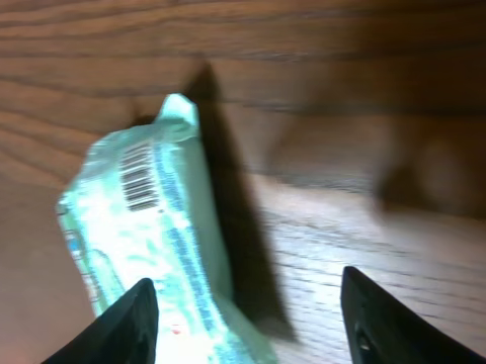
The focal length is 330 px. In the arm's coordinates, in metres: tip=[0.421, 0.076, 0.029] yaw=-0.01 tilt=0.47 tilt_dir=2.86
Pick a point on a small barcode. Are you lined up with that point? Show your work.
Small barcode: pixel (136, 165)
Going straight down, the gripper lands at: (284, 242)
Gap right in the picture ≈ -0.043 m
Gap up in the picture ≈ 0.034 m
Picture right, in the arm's axes = (cos(yaw), sin(yaw)) = (cos(-0.01), sin(-0.01)) = (1.000, -0.010)
Picture up, in the arm's axes = (-sin(yaw), cos(yaw)) = (0.010, 1.000)
Move = gap right · picture right + gap up · picture up = -0.043 · (1.000, -0.010) + 0.034 · (0.010, 1.000) = (-0.043, 0.034) m
New position = tip + move = (0.421, 0.076) + (-0.043, 0.034) = (0.378, 0.110) m
Distance to move = √((-0.043)² + 0.034²) = 0.055 m
Lined up (within 0.02 m)? 0.055 ≥ 0.02, so no
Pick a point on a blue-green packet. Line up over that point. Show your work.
Blue-green packet: pixel (138, 213)
Going straight down, the gripper lands at: (284, 242)
Gap right in the picture ≈ -0.041 m
Gap up in the picture ≈ 0.018 m
Picture right, in the arm's axes = (cos(yaw), sin(yaw)) = (cos(-0.01), sin(-0.01)) = (1.000, -0.010)
Picture up, in the arm's axes = (-sin(yaw), cos(yaw)) = (0.010, 1.000)
Move = gap right · picture right + gap up · picture up = -0.041 · (1.000, -0.010) + 0.018 · (0.010, 1.000) = (-0.041, 0.018) m
New position = tip + move = (0.421, 0.076) + (-0.041, 0.018) = (0.380, 0.094) m
Distance to move = √((-0.041)² + 0.018²) = 0.045 m
Already lined up (within 0.02 m)? 0.045 ≥ 0.02, so no
